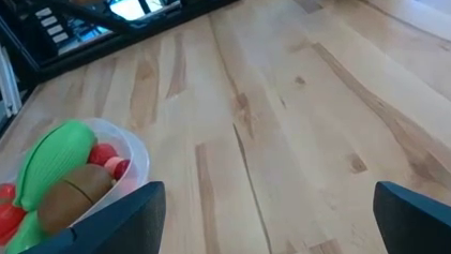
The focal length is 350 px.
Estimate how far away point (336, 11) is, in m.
0.481
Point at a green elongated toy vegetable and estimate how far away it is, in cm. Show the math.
Location: (59, 152)
Opposite edges: (16, 195), (88, 127)
Size in the image = sqrt((88 - 16)**2 + (195 - 127)**2) = 99 px
Physical size ~ 8.3 cm
Distance from the camera = focal length * physical size / size in the image = 350 * 8.3 / 99 = 29.3 cm
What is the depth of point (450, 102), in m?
0.279
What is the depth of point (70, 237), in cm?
6.9
